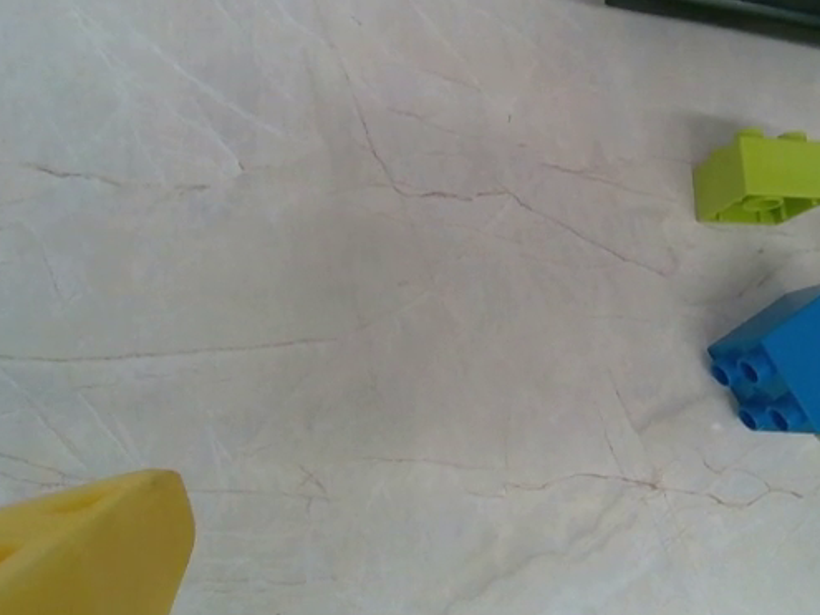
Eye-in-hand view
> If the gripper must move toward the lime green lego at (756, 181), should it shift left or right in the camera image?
right
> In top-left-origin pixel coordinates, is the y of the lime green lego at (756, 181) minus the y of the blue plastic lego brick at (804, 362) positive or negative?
negative
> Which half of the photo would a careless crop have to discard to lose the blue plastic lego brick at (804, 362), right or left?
right
